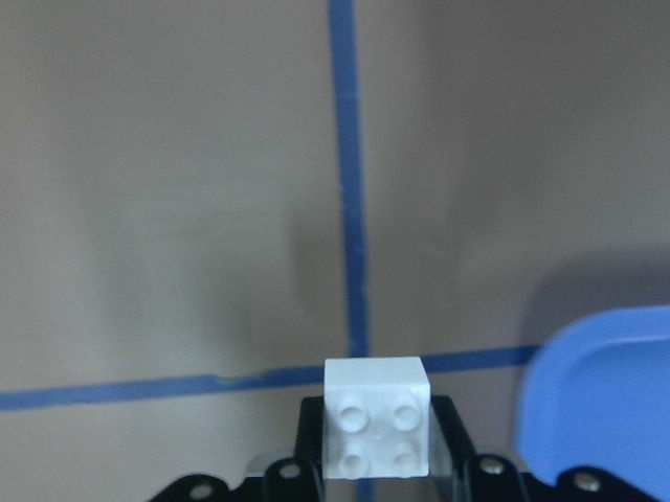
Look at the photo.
How much farther away does the spot at (632, 457) sit than the spot at (422, 54)? Report lengths in millimetres. Answer: 51
Can you tell how far the spot at (587, 421) is from the camera? Report lengths in millimetres. Answer: 240
What's the z-distance of the spot at (90, 296) from the camera? Report lengths in millimetres. Answer: 217
Looking at this photo, what's the depth of the spot at (472, 305)? Report lengths in millimetres. Answer: 223
How far back from the lens is the spot at (365, 329)? Report lengths in millimetres. Answer: 225
